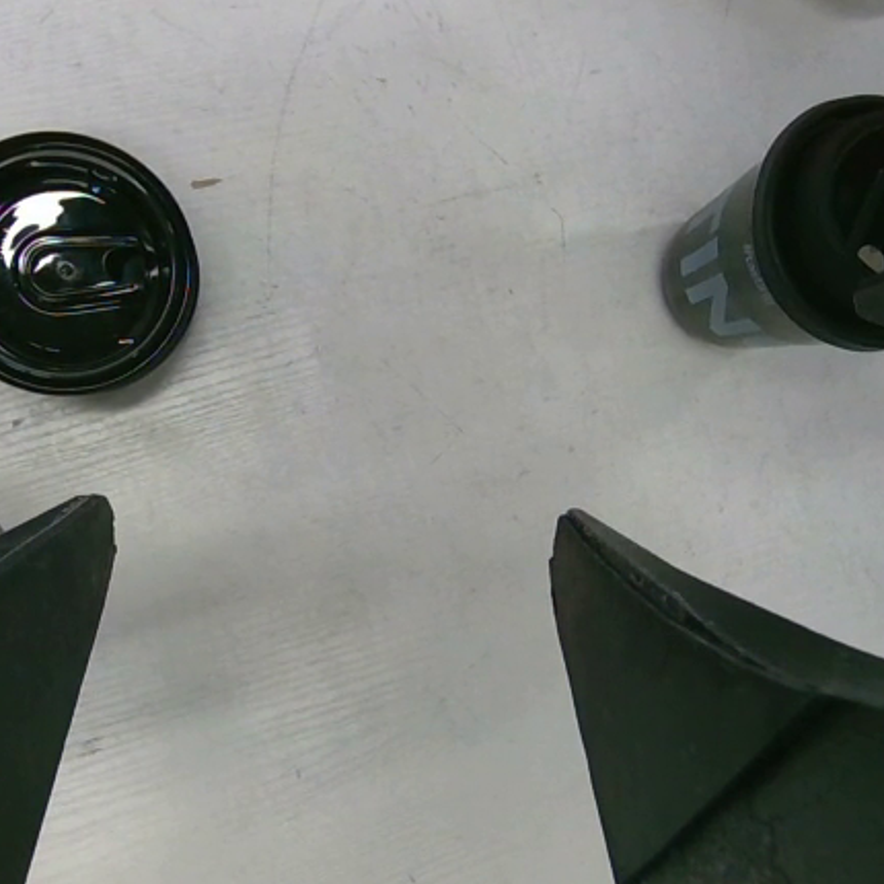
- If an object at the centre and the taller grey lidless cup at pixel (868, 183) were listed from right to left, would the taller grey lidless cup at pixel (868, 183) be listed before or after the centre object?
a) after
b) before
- b
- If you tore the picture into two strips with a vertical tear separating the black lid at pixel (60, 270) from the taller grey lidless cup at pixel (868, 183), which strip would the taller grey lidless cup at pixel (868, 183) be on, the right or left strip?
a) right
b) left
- a
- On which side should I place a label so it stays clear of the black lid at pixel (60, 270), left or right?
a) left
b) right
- b
